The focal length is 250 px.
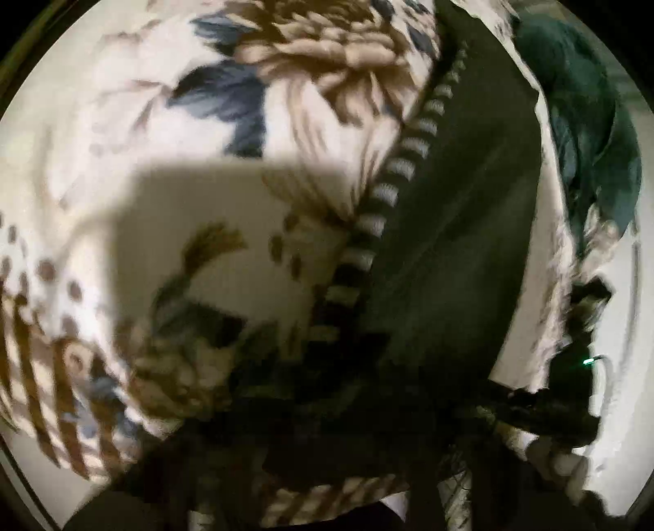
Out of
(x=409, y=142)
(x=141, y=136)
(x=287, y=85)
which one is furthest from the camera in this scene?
(x=409, y=142)

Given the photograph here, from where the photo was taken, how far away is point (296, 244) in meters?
0.11

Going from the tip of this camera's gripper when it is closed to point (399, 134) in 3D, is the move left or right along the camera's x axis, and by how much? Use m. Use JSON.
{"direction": "right", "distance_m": 0.042}

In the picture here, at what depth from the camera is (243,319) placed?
10.1 cm

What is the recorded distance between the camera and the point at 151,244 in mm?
80

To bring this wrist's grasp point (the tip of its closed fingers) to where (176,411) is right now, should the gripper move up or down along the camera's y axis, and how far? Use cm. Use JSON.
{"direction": "down", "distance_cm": 2.9}

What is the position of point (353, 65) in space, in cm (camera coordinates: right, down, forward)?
(1.5, -11.5, 10.0)

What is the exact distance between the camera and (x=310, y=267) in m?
0.11

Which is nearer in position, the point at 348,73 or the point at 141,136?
the point at 141,136

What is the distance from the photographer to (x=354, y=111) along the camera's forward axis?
105 mm

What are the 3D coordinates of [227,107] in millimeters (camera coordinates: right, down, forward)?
(-40, -69, 79)

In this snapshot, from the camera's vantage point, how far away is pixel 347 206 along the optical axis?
0.11 metres

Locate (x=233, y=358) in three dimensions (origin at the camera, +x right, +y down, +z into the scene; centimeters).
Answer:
(-4.1, 3.6, 10.1)

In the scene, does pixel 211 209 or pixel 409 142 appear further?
pixel 409 142

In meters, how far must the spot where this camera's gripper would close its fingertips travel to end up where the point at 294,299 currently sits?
0.04

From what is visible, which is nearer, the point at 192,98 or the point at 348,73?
the point at 192,98

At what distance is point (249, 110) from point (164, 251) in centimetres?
6.6

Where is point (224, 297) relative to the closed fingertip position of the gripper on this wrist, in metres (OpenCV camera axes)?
(-0.041, -0.027, -0.035)

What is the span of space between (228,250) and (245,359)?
4.8cm

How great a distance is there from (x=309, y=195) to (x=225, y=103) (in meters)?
0.06

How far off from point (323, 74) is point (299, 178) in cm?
5.9

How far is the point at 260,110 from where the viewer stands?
8.5 cm

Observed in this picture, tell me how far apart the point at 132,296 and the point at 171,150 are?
2.35 inches

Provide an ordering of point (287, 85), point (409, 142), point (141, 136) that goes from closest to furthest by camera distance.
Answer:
1. point (141, 136)
2. point (287, 85)
3. point (409, 142)

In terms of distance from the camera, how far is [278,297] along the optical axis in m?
0.11

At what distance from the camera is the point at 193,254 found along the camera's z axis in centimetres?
8.8
